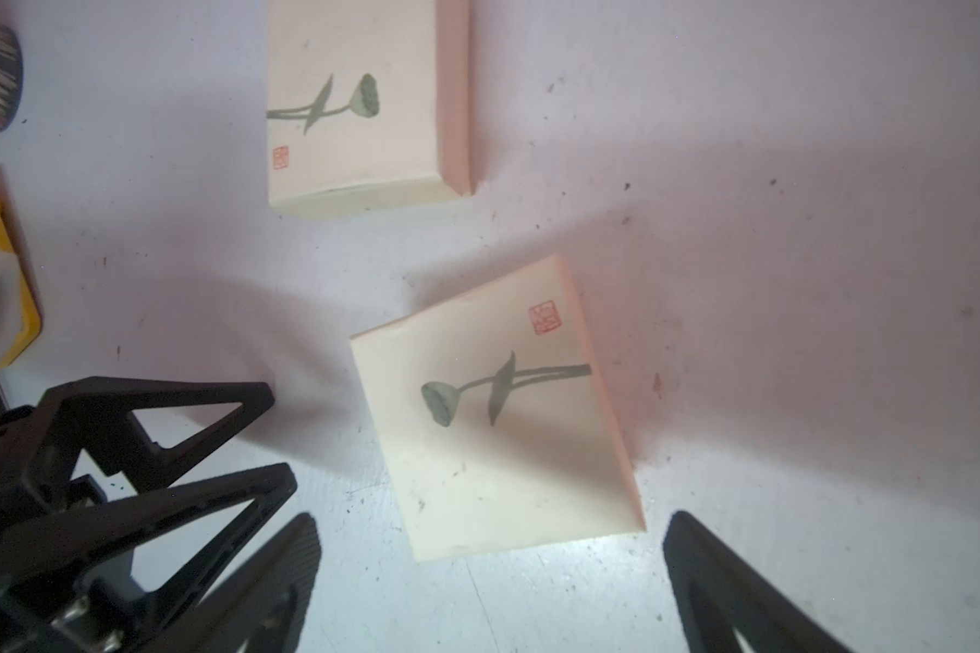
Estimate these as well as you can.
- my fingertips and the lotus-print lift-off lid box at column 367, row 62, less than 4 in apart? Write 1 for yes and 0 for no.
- 0
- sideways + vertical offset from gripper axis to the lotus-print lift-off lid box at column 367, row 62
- 2.1 in to the left, then 4.4 in up
